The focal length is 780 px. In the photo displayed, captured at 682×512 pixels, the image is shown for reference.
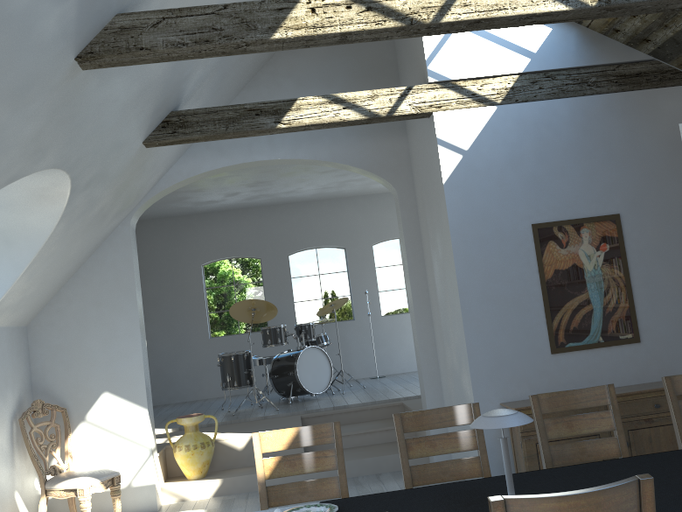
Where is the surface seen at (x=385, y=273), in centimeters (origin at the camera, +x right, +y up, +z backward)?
(72, -29, -1274)

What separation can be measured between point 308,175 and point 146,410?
4.26 metres

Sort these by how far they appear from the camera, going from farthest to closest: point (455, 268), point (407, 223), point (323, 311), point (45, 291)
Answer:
point (323, 311) > point (407, 223) > point (45, 291) > point (455, 268)

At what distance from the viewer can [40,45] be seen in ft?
12.4

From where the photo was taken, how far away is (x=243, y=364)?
1008 cm

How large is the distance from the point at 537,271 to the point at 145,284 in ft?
25.3

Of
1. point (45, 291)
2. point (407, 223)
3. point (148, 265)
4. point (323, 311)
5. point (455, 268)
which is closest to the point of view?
point (455, 268)

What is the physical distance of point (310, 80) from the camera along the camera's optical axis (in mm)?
7543

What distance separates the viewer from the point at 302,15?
168 inches

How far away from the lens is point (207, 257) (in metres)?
12.5

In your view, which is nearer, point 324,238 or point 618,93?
point 618,93

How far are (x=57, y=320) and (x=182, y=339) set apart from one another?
5185 millimetres

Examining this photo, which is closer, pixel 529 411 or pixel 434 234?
pixel 529 411

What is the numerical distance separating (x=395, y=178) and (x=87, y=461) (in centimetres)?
389

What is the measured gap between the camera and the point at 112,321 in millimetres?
7224

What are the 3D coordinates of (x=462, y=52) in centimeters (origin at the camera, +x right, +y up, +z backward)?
(100, 168, -635)

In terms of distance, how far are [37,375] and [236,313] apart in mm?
3246

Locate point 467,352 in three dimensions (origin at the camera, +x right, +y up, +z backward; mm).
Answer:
(996, -758, -6144)

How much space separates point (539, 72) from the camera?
6435mm

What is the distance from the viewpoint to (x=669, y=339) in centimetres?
627

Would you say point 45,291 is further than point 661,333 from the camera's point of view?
Yes

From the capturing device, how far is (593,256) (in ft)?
20.6

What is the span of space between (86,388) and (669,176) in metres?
5.43
